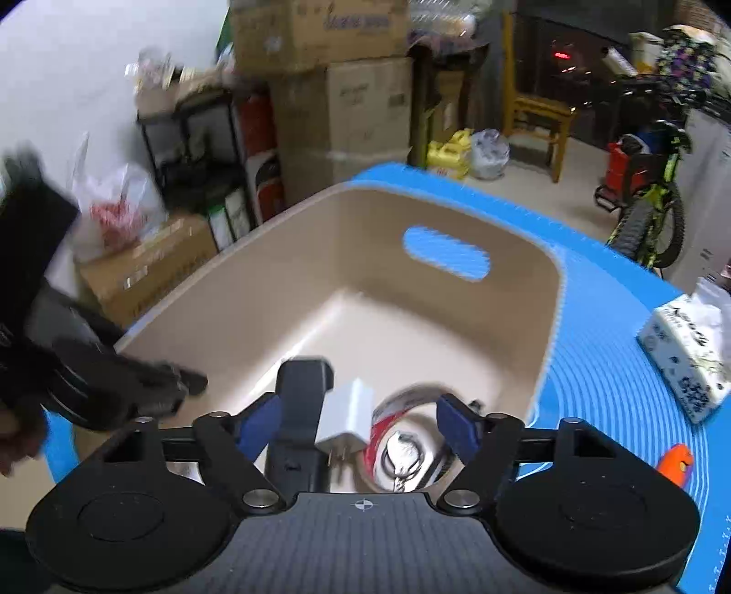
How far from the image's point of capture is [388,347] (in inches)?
12.23

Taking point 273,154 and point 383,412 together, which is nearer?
point 383,412

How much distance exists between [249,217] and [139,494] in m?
1.186

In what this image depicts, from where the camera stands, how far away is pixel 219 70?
71.1 centimetres

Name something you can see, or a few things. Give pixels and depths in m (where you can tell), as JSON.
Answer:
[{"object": "bin", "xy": [389, 320], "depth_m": 0.331}, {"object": "bicycle", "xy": [654, 210]}, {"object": "tape roll", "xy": [402, 407], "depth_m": 0.250}, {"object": "tissue pack", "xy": [690, 357]}, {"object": "remote", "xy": [302, 411], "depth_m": 0.249}, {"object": "charger", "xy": [345, 416], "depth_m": 0.221}]

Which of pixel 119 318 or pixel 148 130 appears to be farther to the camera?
pixel 148 130

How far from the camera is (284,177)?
3.485ft

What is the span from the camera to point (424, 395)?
24.2cm

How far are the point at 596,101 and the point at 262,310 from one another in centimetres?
316.8

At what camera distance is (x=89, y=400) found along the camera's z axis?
9.9 centimetres

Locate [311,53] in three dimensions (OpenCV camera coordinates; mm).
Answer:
(-125, -638, 623)

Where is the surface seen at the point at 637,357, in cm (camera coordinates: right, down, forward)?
(30.4, 4.1, 28.8)

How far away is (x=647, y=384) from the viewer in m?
0.265

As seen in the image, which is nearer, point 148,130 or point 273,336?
point 273,336

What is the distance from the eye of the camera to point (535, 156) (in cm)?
186.5

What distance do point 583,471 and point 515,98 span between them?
1953mm

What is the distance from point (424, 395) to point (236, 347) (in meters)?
0.149

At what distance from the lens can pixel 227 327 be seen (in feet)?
0.788
